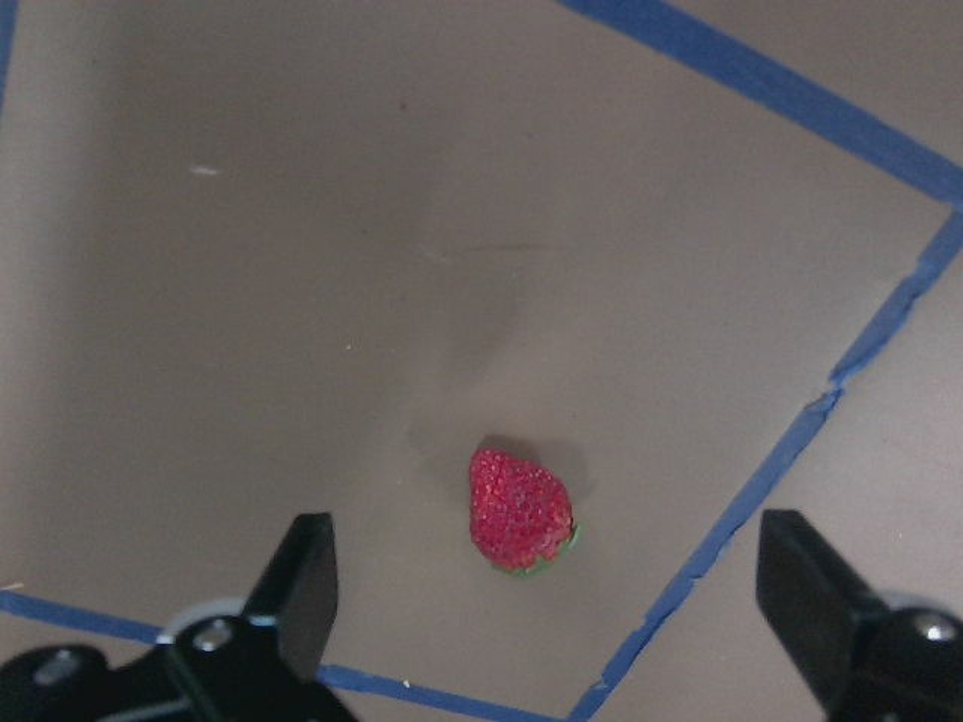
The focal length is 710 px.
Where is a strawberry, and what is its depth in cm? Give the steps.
Location: (522, 525)
Edge pixels: (524, 461), (524, 575)
Apparent size = 575 - 461 = 114 px
Real size ~ 3.2 cm
Depth = focal length * real size / apparent size = 710 * 3.2 / 114 = 19.9 cm
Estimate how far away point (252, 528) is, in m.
0.223
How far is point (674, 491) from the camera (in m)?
0.228
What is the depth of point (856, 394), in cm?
21.5
